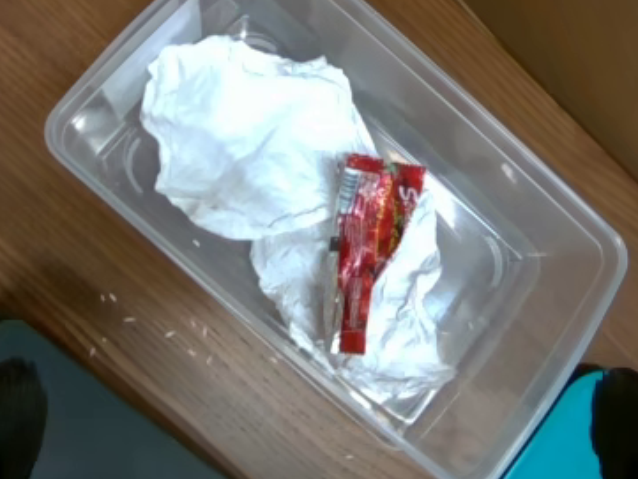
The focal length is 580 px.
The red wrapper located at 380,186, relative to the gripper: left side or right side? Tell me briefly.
Going by the photo, right.
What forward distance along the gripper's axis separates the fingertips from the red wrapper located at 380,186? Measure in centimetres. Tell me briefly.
Around 29.0 cm to go.
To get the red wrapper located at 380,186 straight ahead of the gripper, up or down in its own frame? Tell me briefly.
It's down in the gripper's frame.
